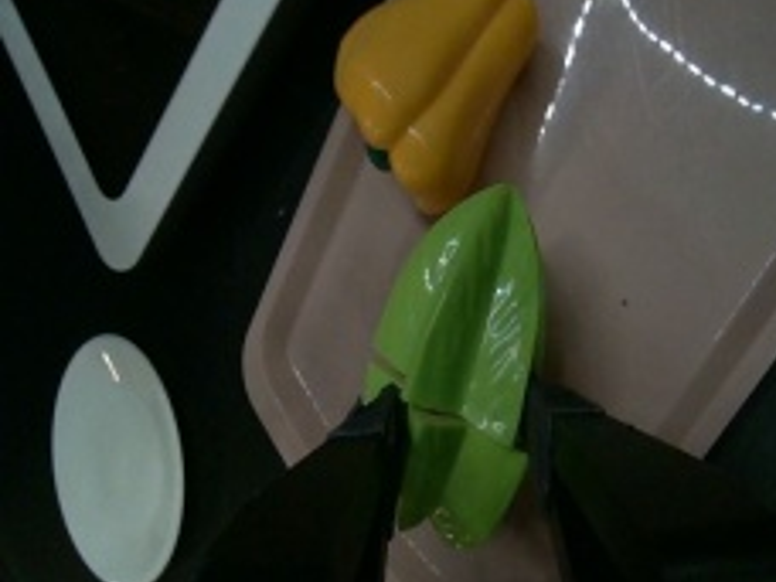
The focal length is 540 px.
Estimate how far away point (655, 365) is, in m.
0.164
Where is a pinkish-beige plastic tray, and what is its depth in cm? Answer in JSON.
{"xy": [685, 134], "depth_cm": 15.7}
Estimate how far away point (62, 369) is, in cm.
29.6
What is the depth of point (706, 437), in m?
0.153
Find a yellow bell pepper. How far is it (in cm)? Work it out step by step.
Position in the image: (423, 76)
Endpoints: (366, 141), (536, 17)
Apparent size = sqrt((536 - 366)^2 + (141 - 17)^2) = 210 px
Physical size: about 5.7 cm
Distance = focal length * physical size / apparent size = 540 * 5.7 / 210 = 14.7 cm
